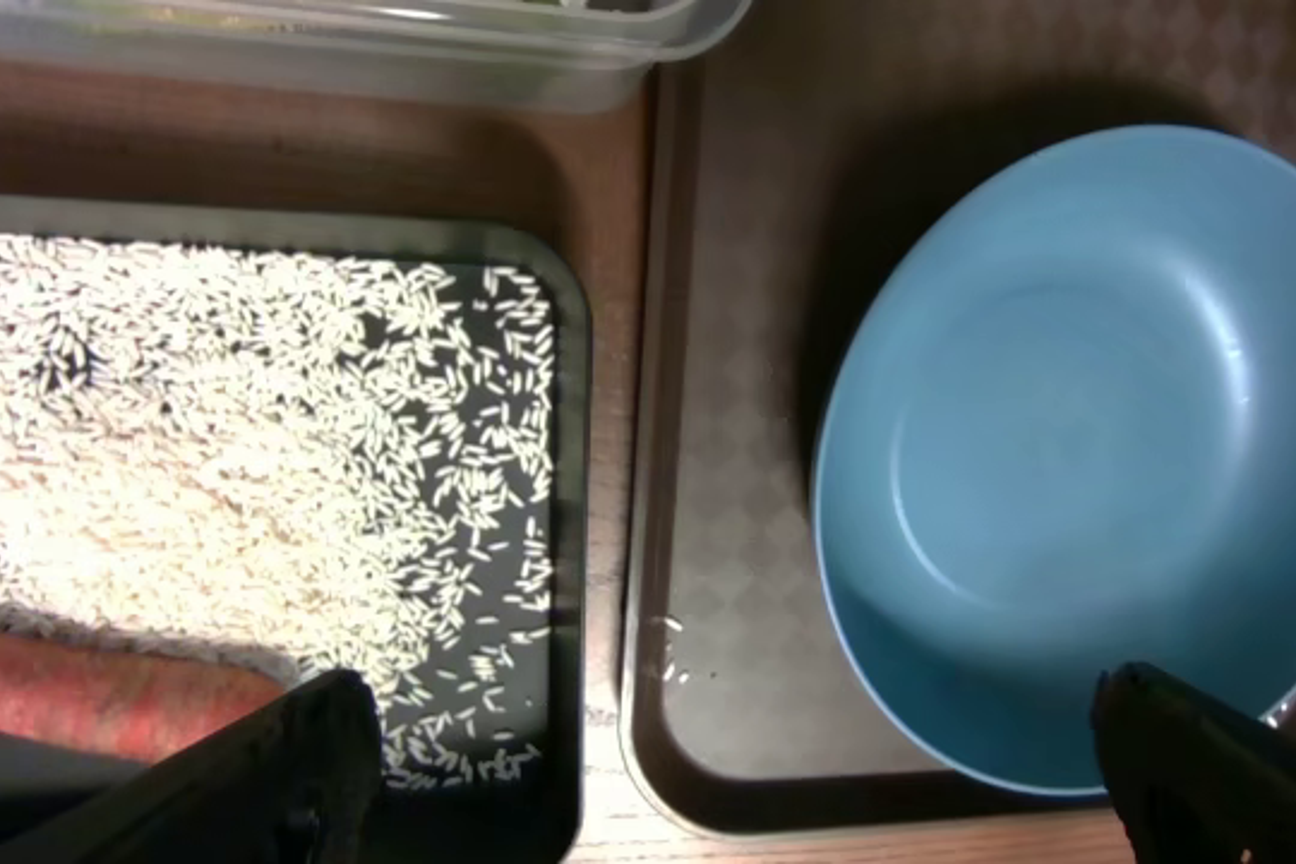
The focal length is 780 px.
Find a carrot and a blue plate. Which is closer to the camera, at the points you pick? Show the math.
Carrot: at (130, 706), depth: about 20.5 cm
Blue plate: at (1117, 445), depth: about 28.0 cm
Depths: 20.5 < 28.0
Closer to the camera: carrot
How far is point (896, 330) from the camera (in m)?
0.24
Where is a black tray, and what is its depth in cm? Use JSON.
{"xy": [514, 824], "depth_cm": 24.7}
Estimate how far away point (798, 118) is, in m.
0.24
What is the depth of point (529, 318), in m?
0.23
